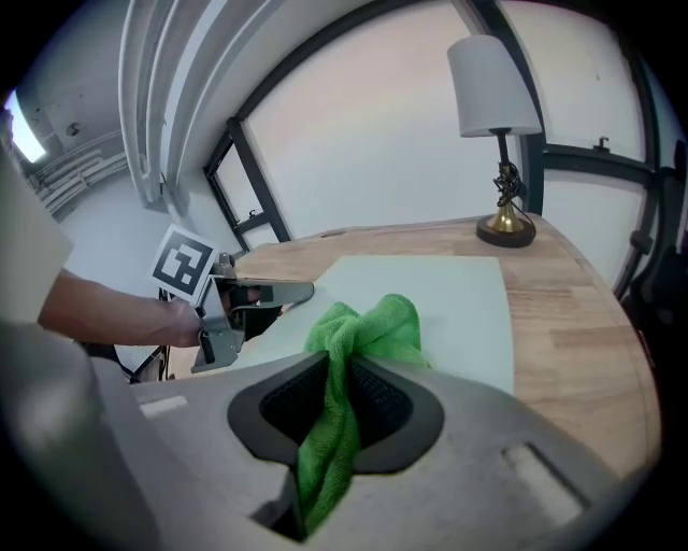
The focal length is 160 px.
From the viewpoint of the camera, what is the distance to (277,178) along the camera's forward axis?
1098mm

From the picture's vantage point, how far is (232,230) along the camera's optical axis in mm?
1765

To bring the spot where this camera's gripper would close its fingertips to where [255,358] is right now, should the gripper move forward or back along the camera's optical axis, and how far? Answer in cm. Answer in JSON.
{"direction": "forward", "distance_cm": 5.3}

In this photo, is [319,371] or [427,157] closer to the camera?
[319,371]

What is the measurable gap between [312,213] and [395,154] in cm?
69.1

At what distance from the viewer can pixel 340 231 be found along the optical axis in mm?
636

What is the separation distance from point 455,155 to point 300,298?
0.851 m

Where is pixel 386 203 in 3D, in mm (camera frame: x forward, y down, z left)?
(847, -379, -245)

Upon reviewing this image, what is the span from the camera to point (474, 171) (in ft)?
1.764

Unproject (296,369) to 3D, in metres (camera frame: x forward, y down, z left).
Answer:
(0.076, 0.050, 0.024)

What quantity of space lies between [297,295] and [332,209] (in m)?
0.949

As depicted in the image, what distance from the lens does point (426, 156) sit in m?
0.610

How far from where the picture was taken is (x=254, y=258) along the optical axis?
0.772 m

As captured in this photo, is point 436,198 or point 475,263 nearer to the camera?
point 475,263

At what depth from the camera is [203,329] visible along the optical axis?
0.145 meters

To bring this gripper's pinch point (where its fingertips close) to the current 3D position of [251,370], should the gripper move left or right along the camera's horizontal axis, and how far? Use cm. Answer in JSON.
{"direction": "left", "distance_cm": 3.8}

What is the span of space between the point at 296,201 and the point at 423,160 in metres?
0.900

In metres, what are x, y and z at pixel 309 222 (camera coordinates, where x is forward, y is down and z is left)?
(1.219, -0.389, 0.257)

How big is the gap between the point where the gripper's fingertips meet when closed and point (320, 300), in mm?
108

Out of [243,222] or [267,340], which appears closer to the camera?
[267,340]

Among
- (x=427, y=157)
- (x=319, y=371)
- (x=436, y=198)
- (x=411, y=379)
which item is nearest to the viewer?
(x=411, y=379)

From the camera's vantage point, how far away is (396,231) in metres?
0.451

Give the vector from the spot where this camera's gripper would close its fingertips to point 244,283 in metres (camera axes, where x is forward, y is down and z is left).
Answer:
(0.058, -0.041, 0.101)

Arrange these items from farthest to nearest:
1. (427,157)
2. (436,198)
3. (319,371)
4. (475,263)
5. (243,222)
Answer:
(243,222) > (436,198) > (427,157) > (475,263) > (319,371)

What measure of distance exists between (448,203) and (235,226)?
2091 mm

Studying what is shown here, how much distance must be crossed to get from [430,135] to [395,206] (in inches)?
15.50

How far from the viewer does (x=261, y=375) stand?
0.209 ft
